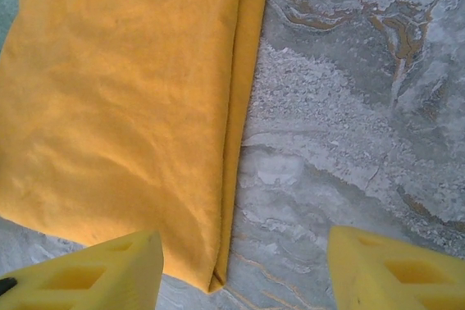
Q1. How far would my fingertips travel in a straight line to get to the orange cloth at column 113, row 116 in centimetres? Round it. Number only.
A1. 15

